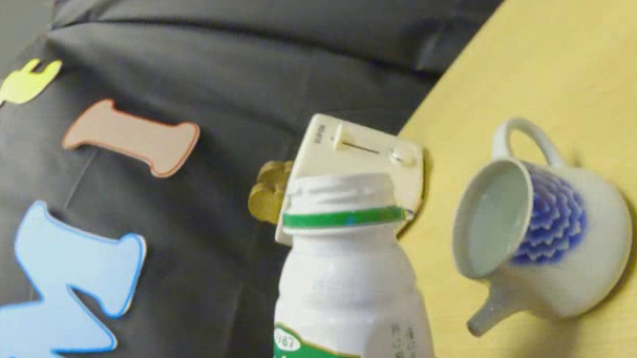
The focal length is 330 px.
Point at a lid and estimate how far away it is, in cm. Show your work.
Position in the image: (330, 199)
Edge pixels: (287, 204), (393, 197)
Span in pixels = sqrt((393 - 287)^2 + (204 - 197)^2) = 106 px
Actual span ≈ 3.0 cm
Depth = focal length * actual span / span in pixels = 330 * 3.0 / 106 = 9.3 cm
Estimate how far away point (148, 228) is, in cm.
55.9
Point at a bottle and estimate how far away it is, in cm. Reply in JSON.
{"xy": [353, 355], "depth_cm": 8.3}
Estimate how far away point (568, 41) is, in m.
0.206
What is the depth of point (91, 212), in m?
0.527
